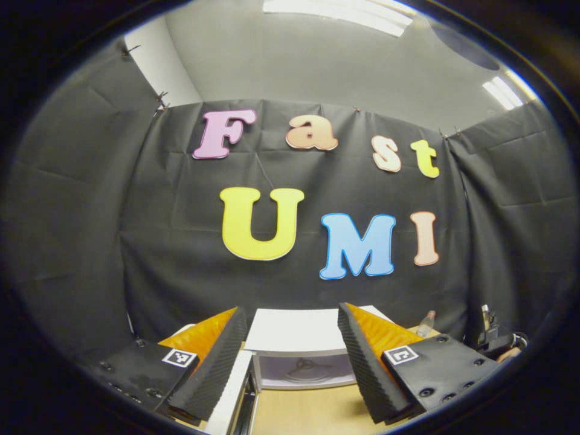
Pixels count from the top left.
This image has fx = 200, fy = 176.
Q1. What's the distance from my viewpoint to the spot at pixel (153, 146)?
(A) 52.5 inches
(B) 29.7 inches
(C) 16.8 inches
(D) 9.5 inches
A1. B

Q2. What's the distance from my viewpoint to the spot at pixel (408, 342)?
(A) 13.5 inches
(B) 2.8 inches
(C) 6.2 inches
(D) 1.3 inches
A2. B

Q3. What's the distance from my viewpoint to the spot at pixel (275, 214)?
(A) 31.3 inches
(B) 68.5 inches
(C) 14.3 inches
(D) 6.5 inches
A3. A

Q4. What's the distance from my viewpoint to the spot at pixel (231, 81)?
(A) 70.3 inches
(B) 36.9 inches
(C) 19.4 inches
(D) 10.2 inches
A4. A

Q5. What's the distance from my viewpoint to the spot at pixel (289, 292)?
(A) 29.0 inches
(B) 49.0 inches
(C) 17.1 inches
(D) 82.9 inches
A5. A

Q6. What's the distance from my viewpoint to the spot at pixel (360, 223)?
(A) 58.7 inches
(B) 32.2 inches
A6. B

